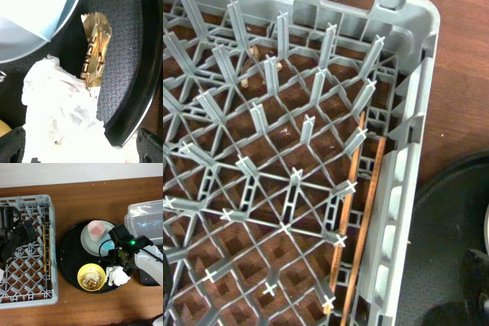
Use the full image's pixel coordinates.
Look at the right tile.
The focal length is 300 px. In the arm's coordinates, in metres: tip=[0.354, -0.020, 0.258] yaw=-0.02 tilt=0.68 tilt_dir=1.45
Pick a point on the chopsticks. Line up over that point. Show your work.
Chopsticks: at (367, 214)
Going straight down, the gripper lands at: (297, 239)
Error right in the image ≈ 0.081 m
Error up in the image ≈ 0.031 m
Image right, in the arm's axes = (cos(yaw), sin(yaw)) = (cos(-0.02), sin(-0.02)) = (1.000, -0.020)
Image up, in the arm's axes = (-sin(yaw), cos(yaw)) = (0.020, 1.000)
Move = error right × image right + error up × image up = 0.081 × (1.000, -0.020) + 0.031 × (0.020, 1.000) = (0.082, 0.029) m
New position = tip + move = (0.354, -0.020) + (0.082, 0.029) = (0.436, 0.009) m
Distance to move = √(0.082² + 0.029²) = 0.087 m
Lined up before moving (within 0.02 m)? 0.087 ≥ 0.02, so no
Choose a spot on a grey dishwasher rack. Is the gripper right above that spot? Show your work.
Grey dishwasher rack: at (209, 163)
Going straight down, the gripper lands at: (297, 239)
Error right in the image ≈ -0.105 m
Error up in the image ≈ 0.086 m
Image right, in the arm's axes = (cos(yaw), sin(yaw)) = (cos(-0.02), sin(-0.02)) = (1.000, -0.020)
Image up, in the arm's axes = (-sin(yaw), cos(yaw)) = (0.020, 1.000)
Move = error right × image right + error up × image up = -0.105 × (1.000, -0.020) + 0.086 × (0.020, 1.000) = (-0.103, 0.088) m
New position = tip + move = (0.354, -0.020) + (-0.103, 0.088) = (0.251, 0.068) m
Distance to move = √((-0.103)² + 0.088²) = 0.135 m
Lined up (within 0.02 m)? 0.135 ≥ 0.02, so no
